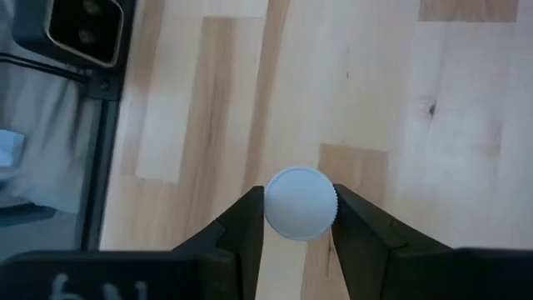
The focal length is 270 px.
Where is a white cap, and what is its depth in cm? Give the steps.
Location: (301, 194)
Endpoints: (300, 167), (300, 240)
Apparent size = 240 − 167 = 73 px
Actual size ≈ 2.6 cm
Depth = focal length × actual size ÷ apparent size = 270 × 2.6 ÷ 73 = 9.6 cm
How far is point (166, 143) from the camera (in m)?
0.180
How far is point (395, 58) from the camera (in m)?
0.151
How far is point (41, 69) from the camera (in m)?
0.419
